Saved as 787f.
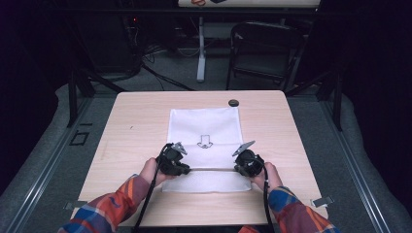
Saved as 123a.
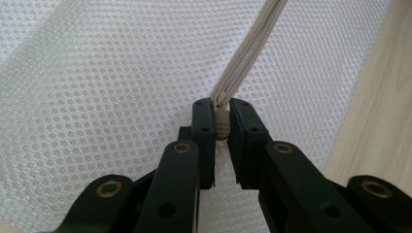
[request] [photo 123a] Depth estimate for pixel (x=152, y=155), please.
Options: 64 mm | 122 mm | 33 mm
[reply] 122 mm
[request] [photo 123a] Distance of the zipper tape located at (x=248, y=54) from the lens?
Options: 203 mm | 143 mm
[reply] 143 mm
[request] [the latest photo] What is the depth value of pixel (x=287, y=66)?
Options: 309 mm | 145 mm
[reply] 145 mm
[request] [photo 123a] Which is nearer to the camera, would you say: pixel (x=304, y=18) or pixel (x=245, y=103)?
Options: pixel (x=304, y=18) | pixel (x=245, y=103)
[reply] pixel (x=245, y=103)
